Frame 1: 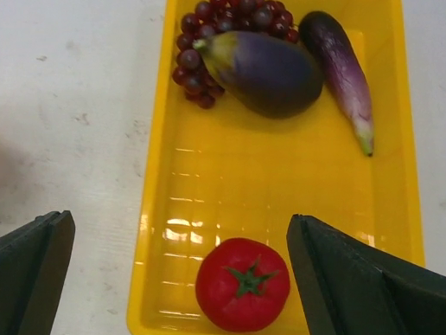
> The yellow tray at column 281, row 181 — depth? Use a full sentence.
In camera coordinates, the yellow tray at column 281, row 181 has a depth of 406 mm.
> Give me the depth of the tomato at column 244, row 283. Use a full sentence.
The estimated depth of the tomato at column 244, row 283 from the camera is 306 mm.
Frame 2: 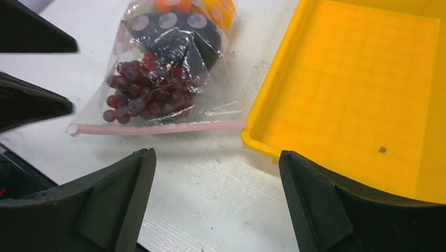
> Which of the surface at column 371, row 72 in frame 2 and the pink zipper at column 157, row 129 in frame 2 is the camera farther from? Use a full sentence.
As for the surface at column 371, row 72 in frame 2 and the pink zipper at column 157, row 129 in frame 2, the farther away is the surface at column 371, row 72 in frame 2.
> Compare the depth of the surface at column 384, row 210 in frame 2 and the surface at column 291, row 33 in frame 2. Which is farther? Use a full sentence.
Between the surface at column 384, row 210 in frame 2 and the surface at column 291, row 33 in frame 2, the more distant from the lens is the surface at column 291, row 33 in frame 2.
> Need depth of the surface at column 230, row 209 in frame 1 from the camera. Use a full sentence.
Measured from the camera, the surface at column 230, row 209 in frame 1 is 392 mm away.
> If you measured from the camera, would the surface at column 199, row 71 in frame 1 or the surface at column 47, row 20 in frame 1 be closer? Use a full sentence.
Between the surface at column 199, row 71 in frame 1 and the surface at column 47, row 20 in frame 1, the one more in the foreground is the surface at column 199, row 71 in frame 1.
